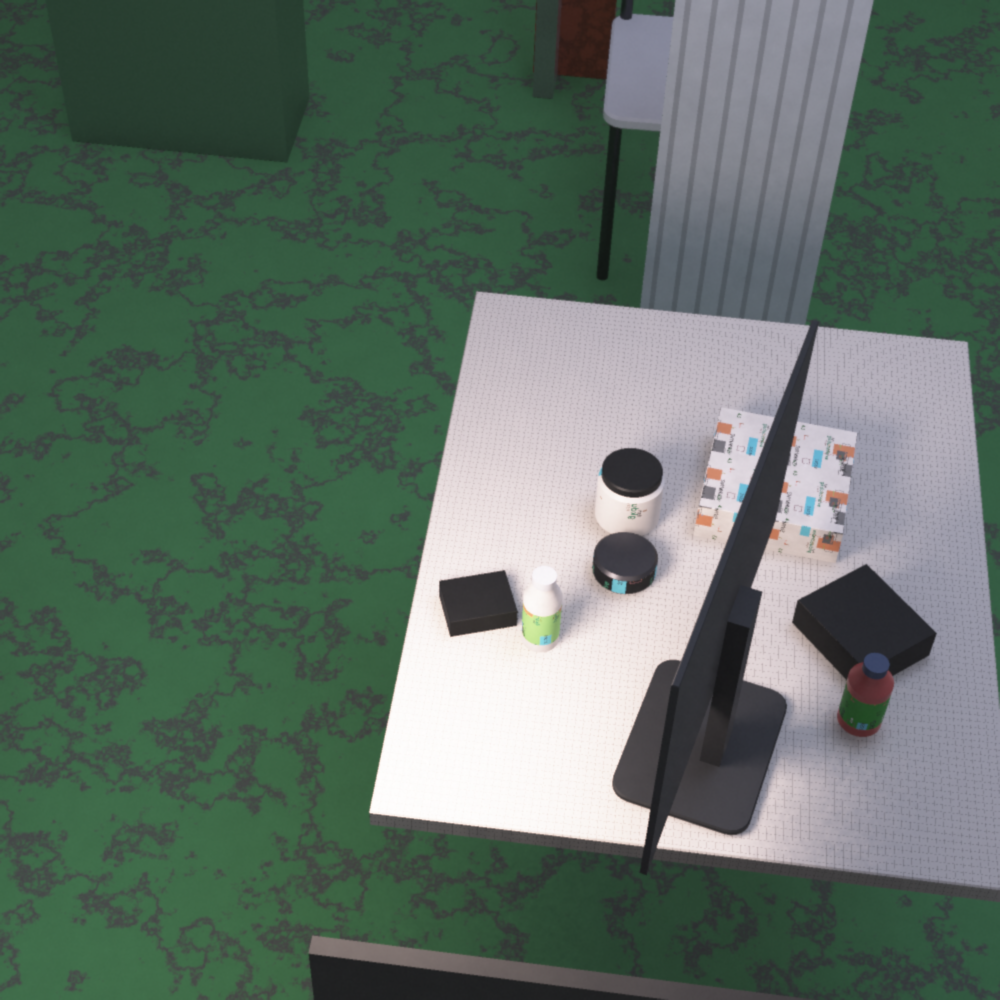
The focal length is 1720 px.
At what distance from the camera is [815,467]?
2332mm

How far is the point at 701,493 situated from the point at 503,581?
298mm

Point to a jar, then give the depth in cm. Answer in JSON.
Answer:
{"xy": [629, 492], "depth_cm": 225.0}

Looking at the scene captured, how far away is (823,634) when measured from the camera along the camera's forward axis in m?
2.170

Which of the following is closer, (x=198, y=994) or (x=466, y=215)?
(x=198, y=994)

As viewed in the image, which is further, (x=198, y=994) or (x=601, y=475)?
(x=198, y=994)

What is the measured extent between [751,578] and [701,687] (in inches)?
11.01

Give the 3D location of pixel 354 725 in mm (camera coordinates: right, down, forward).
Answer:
(-268, 416, 3171)

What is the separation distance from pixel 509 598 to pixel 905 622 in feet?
1.646

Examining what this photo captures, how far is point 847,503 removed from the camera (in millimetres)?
2290

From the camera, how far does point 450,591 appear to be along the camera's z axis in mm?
2206

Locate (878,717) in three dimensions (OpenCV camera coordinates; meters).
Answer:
(0.459, 0.264, 2.084)

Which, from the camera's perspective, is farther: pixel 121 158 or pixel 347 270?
pixel 121 158

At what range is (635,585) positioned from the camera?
2.235 m

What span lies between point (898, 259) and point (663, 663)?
2236mm

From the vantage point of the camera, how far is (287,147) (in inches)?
168.85

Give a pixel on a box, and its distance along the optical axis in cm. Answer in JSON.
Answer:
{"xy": [804, 490], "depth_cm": 230.3}

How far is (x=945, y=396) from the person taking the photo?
2520 mm

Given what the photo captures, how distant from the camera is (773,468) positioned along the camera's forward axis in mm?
1895
